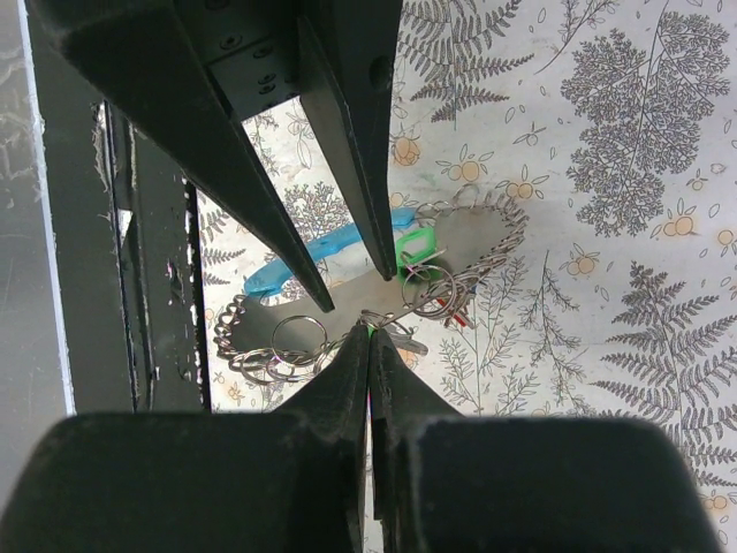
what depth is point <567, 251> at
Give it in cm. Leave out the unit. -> 28.6
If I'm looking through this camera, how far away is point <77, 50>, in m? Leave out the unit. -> 0.076
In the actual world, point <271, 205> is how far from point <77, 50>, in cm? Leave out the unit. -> 6.2
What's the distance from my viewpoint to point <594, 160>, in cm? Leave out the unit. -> 27.5
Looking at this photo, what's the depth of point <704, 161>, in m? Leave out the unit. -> 0.264
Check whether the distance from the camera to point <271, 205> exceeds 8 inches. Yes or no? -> no
